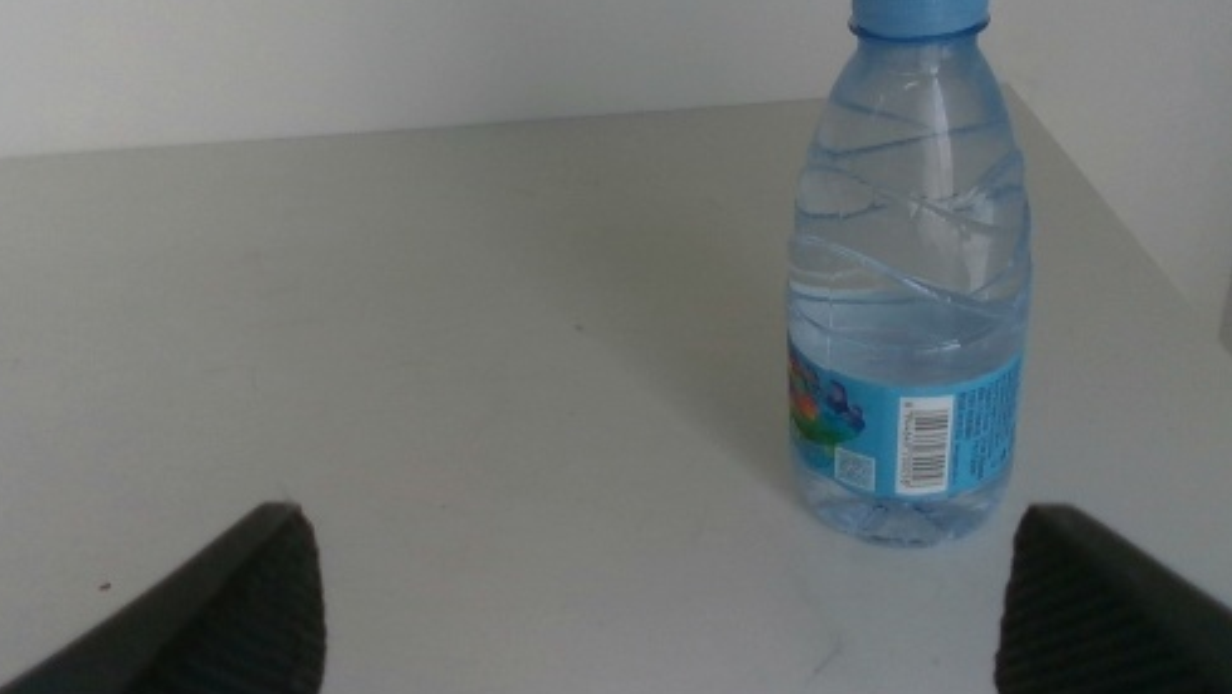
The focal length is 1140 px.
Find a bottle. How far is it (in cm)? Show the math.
Location: (911, 240)
Edges: (790, 245), (1029, 245)
Apparent span = 1029 - 790 = 239 px
True span ~ 6.2 cm
Depth = focal length * true span / apparent span = 1140 * 6.2 / 239 = 29.6 cm
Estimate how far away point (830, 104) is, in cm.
30.4
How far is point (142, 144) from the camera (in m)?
0.643
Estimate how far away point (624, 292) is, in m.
0.479
